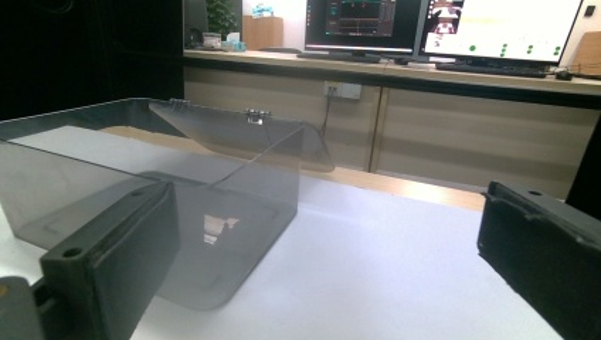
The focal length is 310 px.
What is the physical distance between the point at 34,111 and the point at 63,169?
1.352 metres

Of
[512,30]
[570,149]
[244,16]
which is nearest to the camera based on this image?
[570,149]

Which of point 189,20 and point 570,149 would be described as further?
point 189,20

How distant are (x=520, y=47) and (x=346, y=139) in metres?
0.891

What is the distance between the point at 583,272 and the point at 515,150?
1.527 metres

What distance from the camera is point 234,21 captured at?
4.097 metres

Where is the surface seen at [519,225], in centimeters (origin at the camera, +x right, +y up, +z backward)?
(5.4, -1.4, -7.5)

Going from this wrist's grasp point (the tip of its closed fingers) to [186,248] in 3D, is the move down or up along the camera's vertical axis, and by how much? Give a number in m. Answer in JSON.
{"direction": "down", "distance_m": 0.043}

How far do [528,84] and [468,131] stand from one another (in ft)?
1.096

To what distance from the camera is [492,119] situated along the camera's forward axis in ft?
4.259

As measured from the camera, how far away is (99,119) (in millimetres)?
340

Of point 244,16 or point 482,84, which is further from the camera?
point 244,16

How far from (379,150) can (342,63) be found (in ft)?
1.497

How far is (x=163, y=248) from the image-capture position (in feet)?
0.264

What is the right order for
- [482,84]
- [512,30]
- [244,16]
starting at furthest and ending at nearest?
[244,16] > [512,30] > [482,84]

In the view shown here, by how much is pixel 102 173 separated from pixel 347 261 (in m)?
0.198

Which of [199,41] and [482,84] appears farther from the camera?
[199,41]

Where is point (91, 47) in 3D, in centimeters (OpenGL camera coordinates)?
(-90.2, 52.8, -132.2)

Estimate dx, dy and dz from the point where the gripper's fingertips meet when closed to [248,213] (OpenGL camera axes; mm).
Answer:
(-45, -25, -107)

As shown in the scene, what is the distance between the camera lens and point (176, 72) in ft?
4.290

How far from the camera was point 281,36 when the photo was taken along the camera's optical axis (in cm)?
405.7

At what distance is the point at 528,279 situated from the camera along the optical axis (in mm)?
73

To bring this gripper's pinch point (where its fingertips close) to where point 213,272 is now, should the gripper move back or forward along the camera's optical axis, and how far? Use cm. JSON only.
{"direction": "forward", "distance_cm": 9.1}

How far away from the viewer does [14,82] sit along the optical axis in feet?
3.679

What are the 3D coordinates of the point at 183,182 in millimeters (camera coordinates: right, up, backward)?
(-150, -17, -396)

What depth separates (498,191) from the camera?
8.4 centimetres

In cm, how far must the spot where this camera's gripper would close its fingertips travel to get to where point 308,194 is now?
26.2
